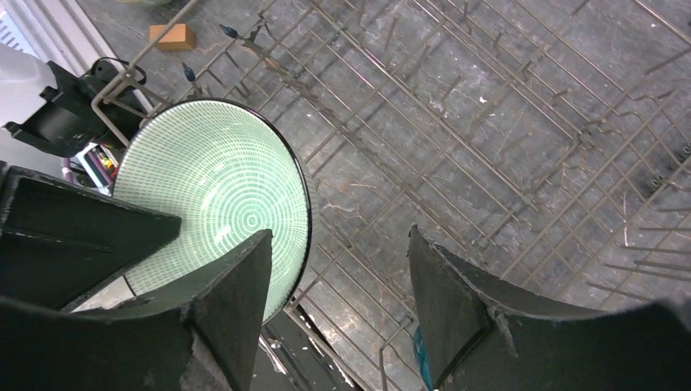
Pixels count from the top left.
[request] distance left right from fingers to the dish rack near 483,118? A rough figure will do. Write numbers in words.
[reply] eighteen centimetres to the right
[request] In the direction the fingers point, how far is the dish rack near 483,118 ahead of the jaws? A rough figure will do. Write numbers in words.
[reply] twenty-eight centimetres
